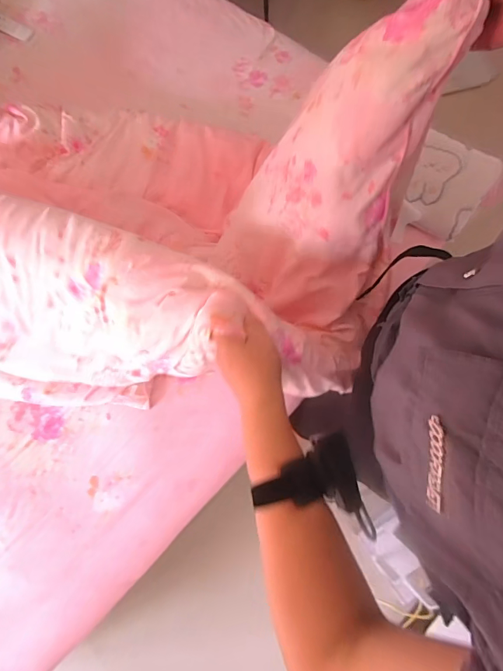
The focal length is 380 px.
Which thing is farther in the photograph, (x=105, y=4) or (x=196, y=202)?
(x=105, y=4)

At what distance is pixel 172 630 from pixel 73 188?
1.242 m

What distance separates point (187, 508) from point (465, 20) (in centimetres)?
82.5

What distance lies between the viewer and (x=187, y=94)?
985 millimetres

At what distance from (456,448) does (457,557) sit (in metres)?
0.051

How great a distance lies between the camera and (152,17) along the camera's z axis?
1.043 meters

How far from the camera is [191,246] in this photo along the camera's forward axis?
78.4 cm

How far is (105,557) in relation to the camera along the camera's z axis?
734 mm

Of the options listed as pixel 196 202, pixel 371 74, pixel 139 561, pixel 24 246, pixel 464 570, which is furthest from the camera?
pixel 196 202

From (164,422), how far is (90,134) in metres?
0.693

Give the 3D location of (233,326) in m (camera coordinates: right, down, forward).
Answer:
(-0.021, -0.012, 0.413)

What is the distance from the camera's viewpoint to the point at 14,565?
2.368 ft

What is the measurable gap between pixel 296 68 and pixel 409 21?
0.745 meters

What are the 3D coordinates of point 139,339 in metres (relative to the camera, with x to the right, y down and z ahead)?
(-0.159, 0.002, 0.523)

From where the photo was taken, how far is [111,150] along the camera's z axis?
0.829 metres

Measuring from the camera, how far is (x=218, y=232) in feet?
2.708

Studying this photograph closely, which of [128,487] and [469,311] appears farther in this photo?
[128,487]

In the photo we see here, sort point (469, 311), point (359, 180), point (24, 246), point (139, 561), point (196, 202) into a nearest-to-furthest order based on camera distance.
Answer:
point (469, 311), point (359, 180), point (24, 246), point (139, 561), point (196, 202)

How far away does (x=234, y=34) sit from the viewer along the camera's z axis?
1.015 metres

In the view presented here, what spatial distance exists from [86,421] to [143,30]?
1128 millimetres

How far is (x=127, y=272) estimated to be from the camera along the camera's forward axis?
513mm

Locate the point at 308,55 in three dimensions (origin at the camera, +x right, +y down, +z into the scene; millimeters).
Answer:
(158, -781, 998)

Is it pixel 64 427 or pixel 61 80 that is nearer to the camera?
pixel 64 427
